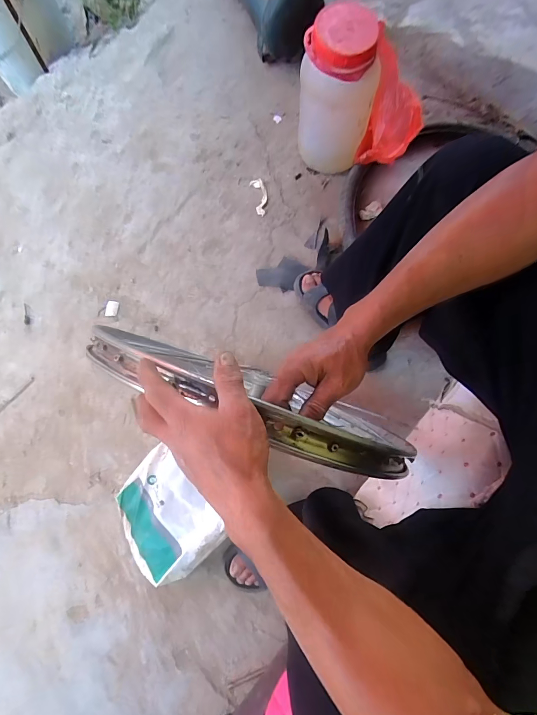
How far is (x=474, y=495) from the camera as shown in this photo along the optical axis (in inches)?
17.83

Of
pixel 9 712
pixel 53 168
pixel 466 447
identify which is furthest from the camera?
pixel 53 168

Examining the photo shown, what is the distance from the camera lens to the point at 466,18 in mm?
1035

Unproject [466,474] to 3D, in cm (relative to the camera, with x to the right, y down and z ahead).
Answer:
(27.7, 16.5, 47.1)

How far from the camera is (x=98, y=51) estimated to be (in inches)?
44.01

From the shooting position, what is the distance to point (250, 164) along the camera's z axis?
1.002 metres

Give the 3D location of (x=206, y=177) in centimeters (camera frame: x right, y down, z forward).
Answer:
(-16.2, -46.9, 98.0)

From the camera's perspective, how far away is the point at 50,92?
1101mm

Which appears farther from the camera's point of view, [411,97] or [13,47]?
[13,47]

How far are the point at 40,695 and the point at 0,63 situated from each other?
67.05 inches

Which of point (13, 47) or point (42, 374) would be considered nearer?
point (42, 374)

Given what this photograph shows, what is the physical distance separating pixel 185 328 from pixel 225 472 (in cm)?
64.6

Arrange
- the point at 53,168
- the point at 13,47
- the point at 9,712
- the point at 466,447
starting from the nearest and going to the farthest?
the point at 466,447 < the point at 9,712 < the point at 53,168 < the point at 13,47

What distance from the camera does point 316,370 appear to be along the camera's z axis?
34.4cm

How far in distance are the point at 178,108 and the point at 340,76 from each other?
1.672 ft

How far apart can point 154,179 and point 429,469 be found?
0.959 m

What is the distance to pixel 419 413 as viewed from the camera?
794mm

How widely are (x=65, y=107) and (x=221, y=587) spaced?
4.421 feet

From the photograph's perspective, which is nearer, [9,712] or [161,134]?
[9,712]

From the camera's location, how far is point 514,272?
0.362 metres

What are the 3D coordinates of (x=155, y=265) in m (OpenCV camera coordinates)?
(-0.283, -0.226, 0.920)

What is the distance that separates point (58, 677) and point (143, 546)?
335mm

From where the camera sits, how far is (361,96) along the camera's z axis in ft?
2.595
